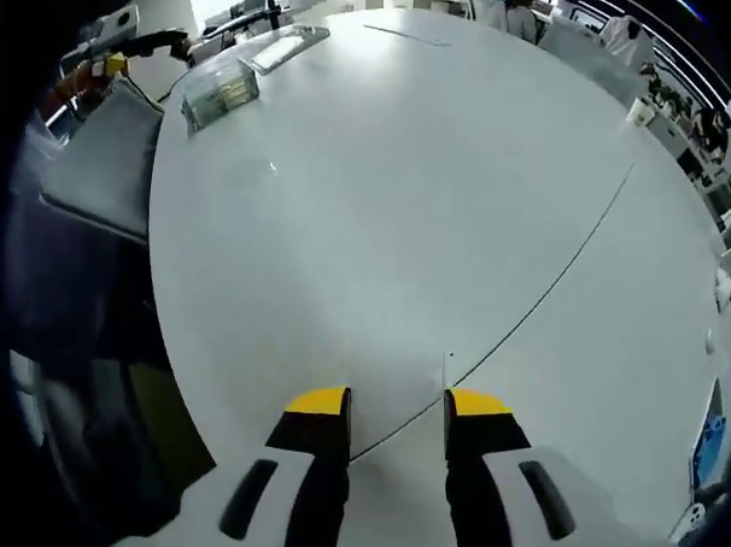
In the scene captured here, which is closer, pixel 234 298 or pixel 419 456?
pixel 419 456

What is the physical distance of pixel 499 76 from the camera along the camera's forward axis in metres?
0.302

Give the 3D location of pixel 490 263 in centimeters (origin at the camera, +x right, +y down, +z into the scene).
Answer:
(8.7, -0.7, 16.2)

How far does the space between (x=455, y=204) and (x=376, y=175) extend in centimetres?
6.8

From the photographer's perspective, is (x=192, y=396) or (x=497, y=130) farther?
(x=497, y=130)

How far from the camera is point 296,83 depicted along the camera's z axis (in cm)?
29.8

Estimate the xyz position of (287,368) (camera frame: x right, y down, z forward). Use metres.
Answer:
(-0.049, 0.058, 0.144)

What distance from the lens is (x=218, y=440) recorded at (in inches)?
4.89

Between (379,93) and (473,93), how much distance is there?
132mm

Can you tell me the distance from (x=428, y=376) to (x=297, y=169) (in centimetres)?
19.7

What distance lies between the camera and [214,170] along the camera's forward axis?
0.226m

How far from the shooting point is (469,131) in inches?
8.76

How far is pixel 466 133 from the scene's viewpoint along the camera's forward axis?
0.728 ft

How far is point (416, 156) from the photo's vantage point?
0.208 meters

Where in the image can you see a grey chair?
[104, 163]

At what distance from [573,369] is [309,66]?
540mm

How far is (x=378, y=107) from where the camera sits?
0.808 ft
